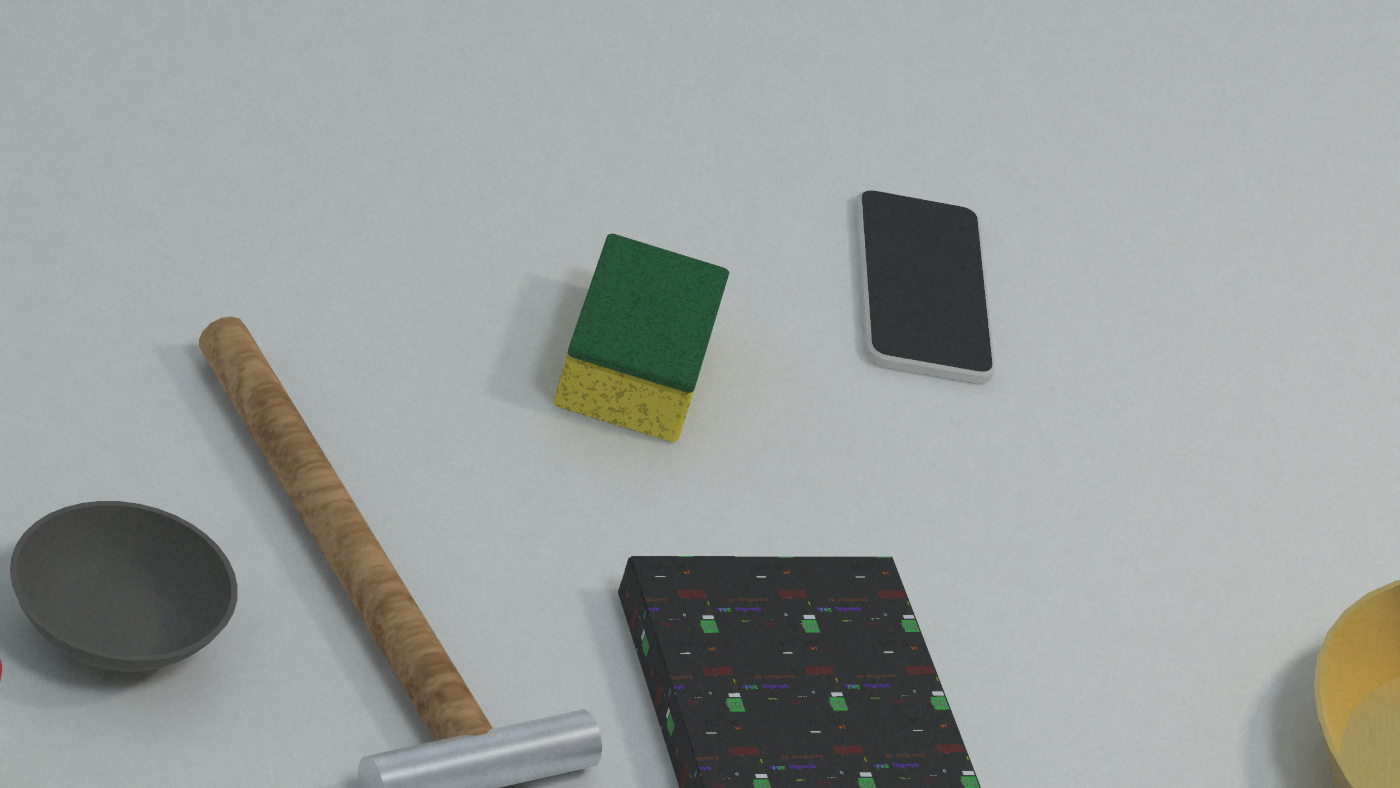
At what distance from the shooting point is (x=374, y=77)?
7.421ft

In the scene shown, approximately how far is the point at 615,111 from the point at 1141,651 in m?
0.45

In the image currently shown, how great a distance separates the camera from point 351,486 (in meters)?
2.01

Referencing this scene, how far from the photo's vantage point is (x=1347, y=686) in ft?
6.71

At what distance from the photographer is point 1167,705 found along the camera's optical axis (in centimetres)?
203.1

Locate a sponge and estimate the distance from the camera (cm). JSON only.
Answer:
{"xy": [641, 338], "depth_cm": 208.3}

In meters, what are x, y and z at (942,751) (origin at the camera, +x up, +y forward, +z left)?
(-0.165, 1.933, -0.112)

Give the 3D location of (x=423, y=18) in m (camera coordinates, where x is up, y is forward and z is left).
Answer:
(0.208, 2.314, 0.153)

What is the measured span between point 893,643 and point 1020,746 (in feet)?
0.26

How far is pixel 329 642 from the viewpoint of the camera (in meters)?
1.93

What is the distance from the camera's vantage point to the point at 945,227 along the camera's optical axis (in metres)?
2.27

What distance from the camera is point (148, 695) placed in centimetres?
187.4

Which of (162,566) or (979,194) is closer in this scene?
(162,566)

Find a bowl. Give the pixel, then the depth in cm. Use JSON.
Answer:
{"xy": [123, 584], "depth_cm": 191.8}

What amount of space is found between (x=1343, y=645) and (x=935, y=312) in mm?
303

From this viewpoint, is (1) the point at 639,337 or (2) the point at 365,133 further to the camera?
(2) the point at 365,133

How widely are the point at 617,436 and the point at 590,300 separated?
0.231 feet

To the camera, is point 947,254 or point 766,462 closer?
point 766,462

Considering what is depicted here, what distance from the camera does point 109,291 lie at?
2077mm
